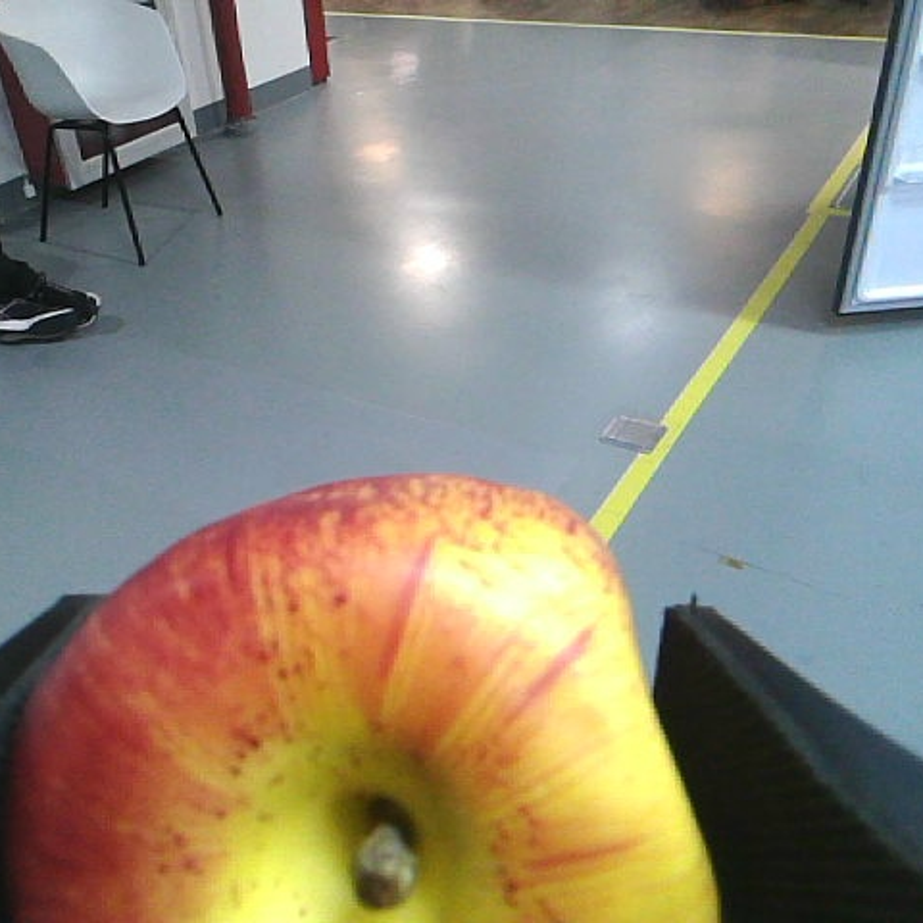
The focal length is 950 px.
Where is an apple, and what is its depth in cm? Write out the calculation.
Position in the image: (362, 702)
Edge pixels: (31, 698), (648, 698)
Size in the image = 648 − 31 = 617 px
Real size ≈ 6.0 cm
Depth = focal length × real size / size in the image = 950 × 6.0 / 617 = 9.2 cm
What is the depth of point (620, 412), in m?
2.216
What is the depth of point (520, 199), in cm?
343.3
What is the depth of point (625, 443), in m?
2.111
